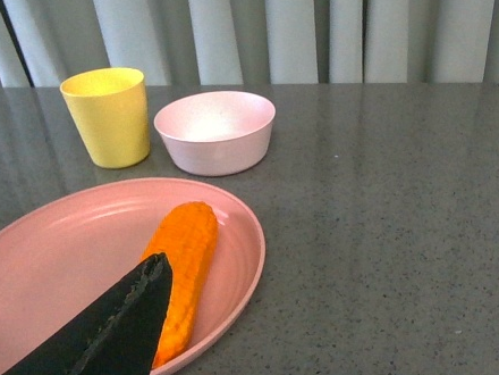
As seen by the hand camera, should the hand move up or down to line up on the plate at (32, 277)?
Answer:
Down
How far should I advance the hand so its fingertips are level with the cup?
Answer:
Approximately 0.301 m
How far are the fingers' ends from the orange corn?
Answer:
Approximately 0.223 m
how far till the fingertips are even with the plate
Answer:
Approximately 0.155 m
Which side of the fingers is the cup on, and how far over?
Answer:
0.187 m left
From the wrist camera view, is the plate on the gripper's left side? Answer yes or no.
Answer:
Yes
